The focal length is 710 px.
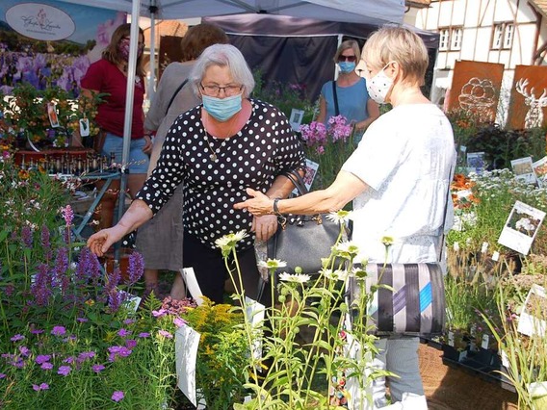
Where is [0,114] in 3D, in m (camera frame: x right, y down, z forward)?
(-1.71, -0.57, 4.44)

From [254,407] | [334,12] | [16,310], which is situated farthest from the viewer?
[334,12]

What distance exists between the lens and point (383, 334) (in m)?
2.33

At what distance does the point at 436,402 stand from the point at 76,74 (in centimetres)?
527

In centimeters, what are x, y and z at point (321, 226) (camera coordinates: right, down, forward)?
(19, 9, 288)

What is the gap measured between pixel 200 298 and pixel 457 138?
555 centimetres

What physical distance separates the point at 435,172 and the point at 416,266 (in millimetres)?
314

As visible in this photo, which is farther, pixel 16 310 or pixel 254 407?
pixel 16 310

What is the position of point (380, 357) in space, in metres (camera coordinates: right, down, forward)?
(0.37, 0.52, 2.45)

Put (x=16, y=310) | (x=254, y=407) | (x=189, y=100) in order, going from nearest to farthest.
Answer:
(x=254, y=407)
(x=16, y=310)
(x=189, y=100)

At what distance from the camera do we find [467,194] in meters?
5.16

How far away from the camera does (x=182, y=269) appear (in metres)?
2.57

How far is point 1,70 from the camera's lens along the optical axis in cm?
686

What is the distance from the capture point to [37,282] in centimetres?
213

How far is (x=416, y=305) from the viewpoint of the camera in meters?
2.32

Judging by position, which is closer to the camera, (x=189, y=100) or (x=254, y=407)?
(x=254, y=407)

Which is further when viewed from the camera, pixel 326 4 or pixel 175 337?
pixel 326 4

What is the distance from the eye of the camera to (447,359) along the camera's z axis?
3.58 m

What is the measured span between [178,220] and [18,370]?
2.40 meters

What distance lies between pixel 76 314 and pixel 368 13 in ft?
12.8

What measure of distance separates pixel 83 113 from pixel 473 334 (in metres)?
2.54

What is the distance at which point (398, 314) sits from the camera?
2.31m

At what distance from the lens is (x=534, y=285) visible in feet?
9.78
